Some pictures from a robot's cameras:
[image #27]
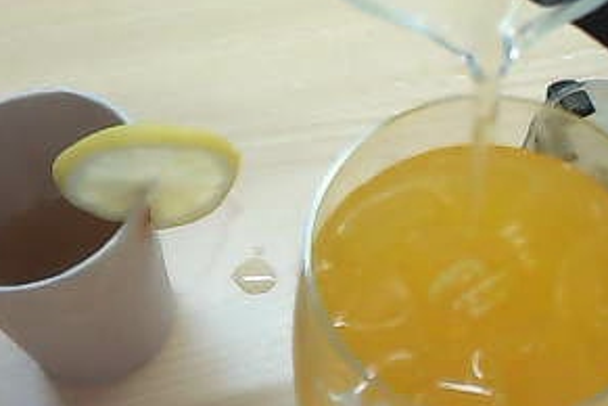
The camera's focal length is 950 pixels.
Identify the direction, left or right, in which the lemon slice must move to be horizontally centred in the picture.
Right
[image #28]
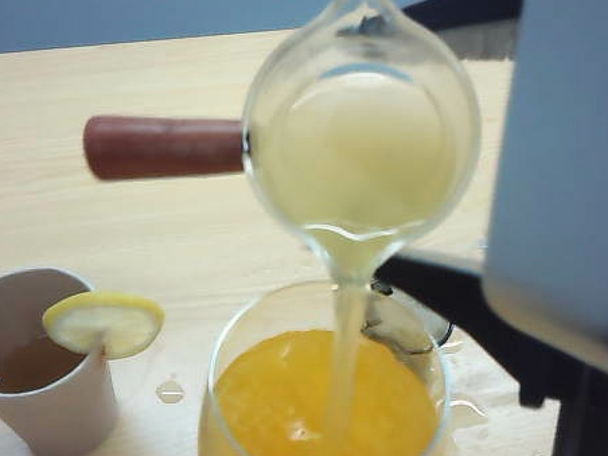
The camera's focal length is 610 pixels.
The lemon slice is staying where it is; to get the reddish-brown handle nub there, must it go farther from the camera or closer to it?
Farther
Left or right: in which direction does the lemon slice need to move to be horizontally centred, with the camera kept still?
Right
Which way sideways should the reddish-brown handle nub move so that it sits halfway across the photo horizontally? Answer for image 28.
Right
